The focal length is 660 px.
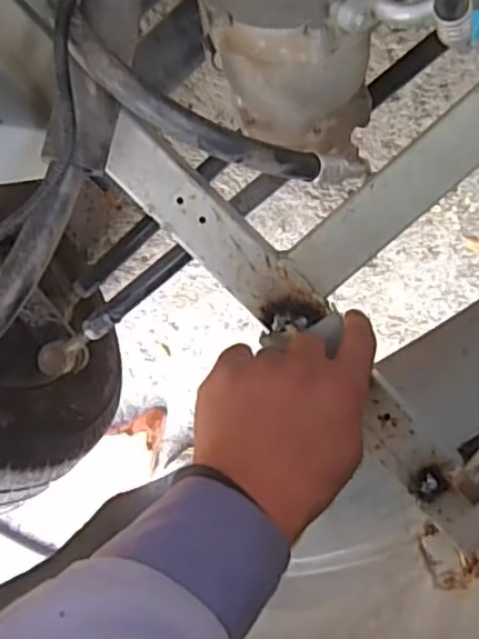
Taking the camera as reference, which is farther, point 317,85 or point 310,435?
point 317,85

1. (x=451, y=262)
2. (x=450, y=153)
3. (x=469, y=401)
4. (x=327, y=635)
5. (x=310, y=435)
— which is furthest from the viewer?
(x=451, y=262)

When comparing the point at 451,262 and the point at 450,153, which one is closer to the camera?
the point at 450,153

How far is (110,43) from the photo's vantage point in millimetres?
373

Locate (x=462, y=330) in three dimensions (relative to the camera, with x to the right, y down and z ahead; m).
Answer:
(0.224, 0.009, 0.660)

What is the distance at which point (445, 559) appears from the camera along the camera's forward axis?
49.6 cm

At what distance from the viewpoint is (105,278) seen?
0.708 m

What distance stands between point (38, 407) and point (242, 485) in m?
0.359

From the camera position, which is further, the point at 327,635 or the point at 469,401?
the point at 469,401

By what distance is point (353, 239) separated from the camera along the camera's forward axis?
434 mm

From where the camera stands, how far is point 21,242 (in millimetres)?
375

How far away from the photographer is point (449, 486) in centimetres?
46.1

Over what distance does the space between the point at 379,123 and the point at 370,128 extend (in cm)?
1.3

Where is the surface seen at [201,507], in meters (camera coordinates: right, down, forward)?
(-0.017, 0.088, 0.342)

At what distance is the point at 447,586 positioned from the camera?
0.476m

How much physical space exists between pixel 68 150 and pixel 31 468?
0.366 m

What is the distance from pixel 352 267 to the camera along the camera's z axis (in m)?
0.439

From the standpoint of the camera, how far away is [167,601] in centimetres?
31.1

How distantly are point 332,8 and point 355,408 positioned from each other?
0.782 ft

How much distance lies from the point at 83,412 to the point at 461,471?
1.307ft

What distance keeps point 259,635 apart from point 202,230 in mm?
301

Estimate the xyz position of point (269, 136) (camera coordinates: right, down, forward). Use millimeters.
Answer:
(22, -135, 471)

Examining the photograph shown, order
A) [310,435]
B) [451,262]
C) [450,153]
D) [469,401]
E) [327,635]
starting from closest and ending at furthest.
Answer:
1. [310,435]
2. [450,153]
3. [327,635]
4. [469,401]
5. [451,262]
